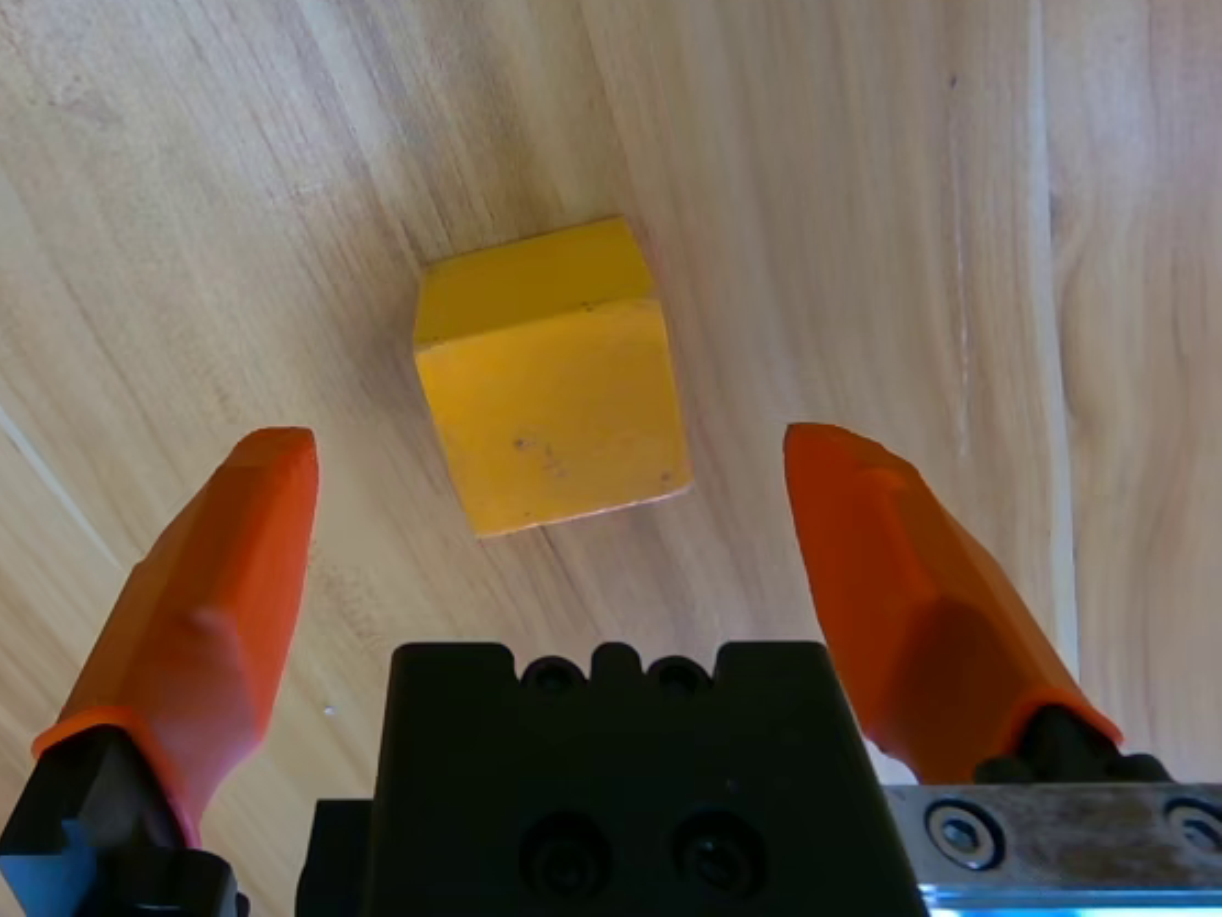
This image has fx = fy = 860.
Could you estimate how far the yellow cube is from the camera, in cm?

14.0 cm

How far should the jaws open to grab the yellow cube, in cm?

4.0 cm

